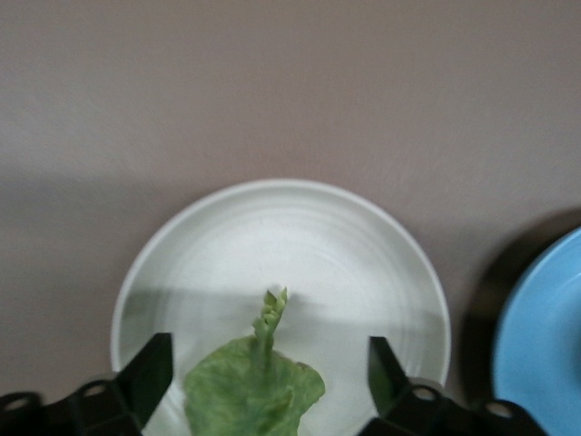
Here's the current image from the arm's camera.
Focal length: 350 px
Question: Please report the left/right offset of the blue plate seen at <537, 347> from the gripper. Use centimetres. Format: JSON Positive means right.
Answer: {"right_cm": 17.0}

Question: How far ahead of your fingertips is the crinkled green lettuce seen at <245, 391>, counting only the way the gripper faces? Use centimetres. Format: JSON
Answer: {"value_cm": 2.5}

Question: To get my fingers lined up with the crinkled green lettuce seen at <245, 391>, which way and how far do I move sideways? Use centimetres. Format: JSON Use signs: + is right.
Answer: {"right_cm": -1.6}

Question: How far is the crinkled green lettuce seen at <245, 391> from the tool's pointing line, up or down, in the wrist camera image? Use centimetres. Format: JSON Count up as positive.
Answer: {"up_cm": -3.3}

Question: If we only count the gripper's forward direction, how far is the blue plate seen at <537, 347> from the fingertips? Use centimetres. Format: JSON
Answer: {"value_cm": 6.2}

